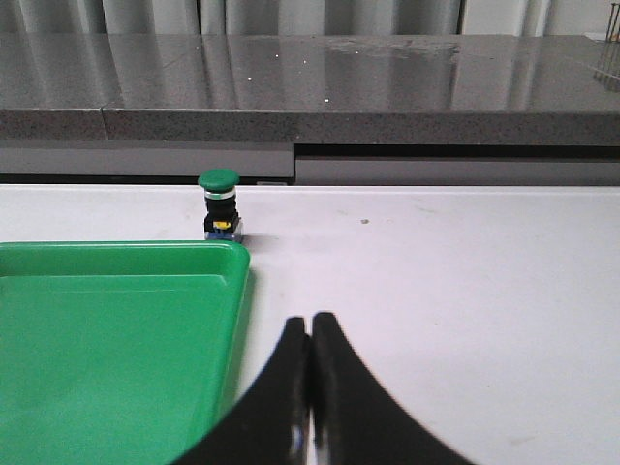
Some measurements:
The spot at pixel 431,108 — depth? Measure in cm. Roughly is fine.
57 cm.
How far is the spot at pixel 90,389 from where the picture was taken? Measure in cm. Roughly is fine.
32 cm.
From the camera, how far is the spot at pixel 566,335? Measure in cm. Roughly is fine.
37 cm.
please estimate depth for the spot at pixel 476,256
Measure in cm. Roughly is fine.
46 cm.
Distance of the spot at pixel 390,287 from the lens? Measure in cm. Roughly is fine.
42 cm.
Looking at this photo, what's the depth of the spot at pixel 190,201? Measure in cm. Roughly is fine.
57 cm.
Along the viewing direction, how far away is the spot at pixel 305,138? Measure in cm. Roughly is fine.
57 cm.
